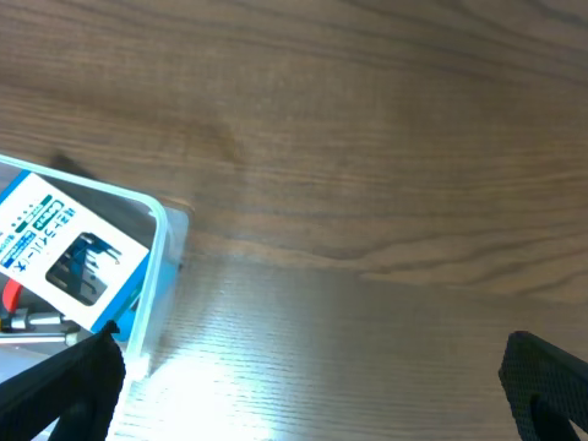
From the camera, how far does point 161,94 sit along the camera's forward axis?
1.194 ft

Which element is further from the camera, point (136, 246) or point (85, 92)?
point (85, 92)

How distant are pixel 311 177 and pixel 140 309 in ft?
0.585

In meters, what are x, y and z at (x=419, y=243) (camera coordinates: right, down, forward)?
(0.114, 0.020, 0.354)

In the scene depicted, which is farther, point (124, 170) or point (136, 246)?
point (124, 170)

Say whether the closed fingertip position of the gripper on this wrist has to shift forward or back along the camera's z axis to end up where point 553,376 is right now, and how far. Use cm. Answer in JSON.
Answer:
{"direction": "back", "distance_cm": 2.2}

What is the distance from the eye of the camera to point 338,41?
14.06 inches

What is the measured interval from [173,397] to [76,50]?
32.8 centimetres

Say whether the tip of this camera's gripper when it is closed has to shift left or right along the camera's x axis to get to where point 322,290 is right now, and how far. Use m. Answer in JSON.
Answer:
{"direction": "right", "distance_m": 0.023}

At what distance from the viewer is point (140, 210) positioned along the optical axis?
1.190 ft

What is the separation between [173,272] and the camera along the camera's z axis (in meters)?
0.357

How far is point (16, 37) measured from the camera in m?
0.369

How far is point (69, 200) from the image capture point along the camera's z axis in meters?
0.337

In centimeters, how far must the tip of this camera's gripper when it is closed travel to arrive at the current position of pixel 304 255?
26.4

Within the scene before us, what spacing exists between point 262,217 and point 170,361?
0.155m

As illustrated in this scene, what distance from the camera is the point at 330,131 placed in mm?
358

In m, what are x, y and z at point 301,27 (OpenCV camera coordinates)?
(0.008, -0.175, 0.358)

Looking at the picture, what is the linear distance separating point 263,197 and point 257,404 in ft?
0.614

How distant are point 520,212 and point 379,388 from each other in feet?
0.670

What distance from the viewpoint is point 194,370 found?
0.362 m

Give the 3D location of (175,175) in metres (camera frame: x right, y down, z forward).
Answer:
(-0.106, -0.040, 0.363)

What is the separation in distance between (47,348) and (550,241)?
0.465 metres

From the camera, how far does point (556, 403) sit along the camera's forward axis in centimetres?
7.2

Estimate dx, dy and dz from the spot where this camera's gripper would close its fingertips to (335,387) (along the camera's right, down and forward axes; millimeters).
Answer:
(34, 116, 262)
